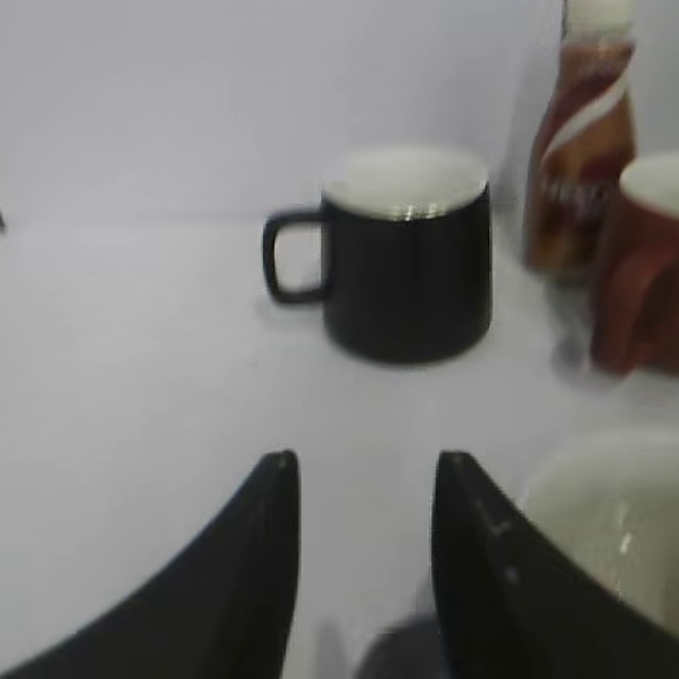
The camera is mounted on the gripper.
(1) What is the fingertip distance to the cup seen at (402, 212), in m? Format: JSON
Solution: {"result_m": 0.203}
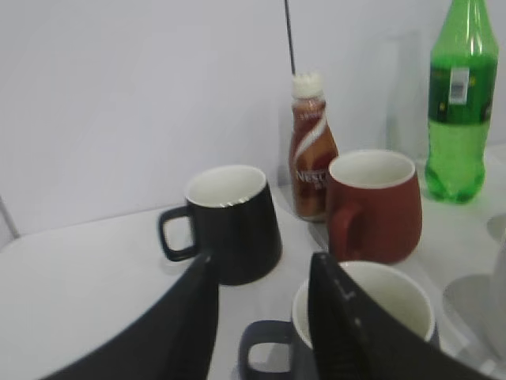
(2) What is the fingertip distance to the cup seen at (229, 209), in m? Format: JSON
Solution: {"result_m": 0.223}
